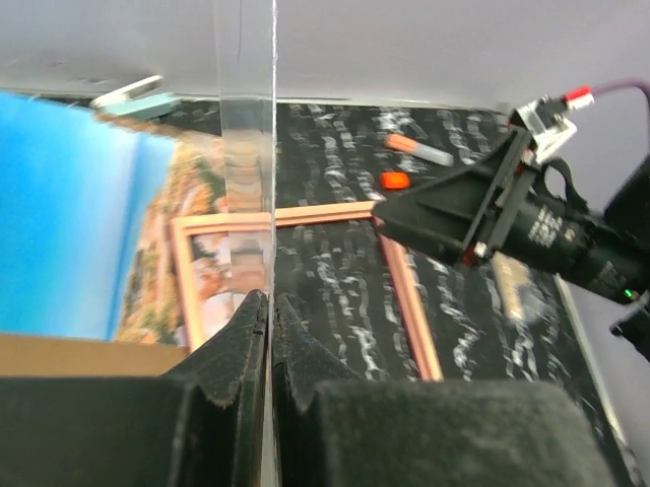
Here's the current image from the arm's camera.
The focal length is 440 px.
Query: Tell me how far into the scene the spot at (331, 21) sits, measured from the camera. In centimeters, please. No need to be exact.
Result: 61 centimeters
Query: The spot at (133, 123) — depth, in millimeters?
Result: 581 millimeters
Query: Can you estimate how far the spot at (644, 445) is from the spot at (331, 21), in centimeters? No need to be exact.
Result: 82 centimeters
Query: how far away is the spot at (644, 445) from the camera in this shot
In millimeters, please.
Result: 753 millimeters
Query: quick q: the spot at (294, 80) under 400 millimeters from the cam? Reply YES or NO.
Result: NO
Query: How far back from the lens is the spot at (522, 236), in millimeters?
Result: 362 millimeters
